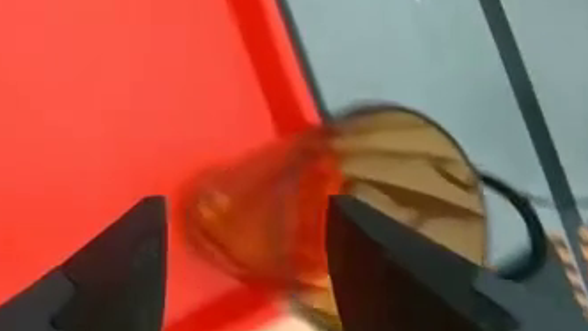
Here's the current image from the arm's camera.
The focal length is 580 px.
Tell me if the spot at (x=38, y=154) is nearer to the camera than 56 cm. Yep
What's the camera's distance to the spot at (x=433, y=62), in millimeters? 1483 mm
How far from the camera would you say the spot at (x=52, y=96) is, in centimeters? 30.4 cm
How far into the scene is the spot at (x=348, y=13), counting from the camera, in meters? 1.364 m
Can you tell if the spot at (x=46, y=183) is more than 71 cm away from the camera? Nope
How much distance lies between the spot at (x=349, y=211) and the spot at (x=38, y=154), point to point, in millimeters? 249 mm
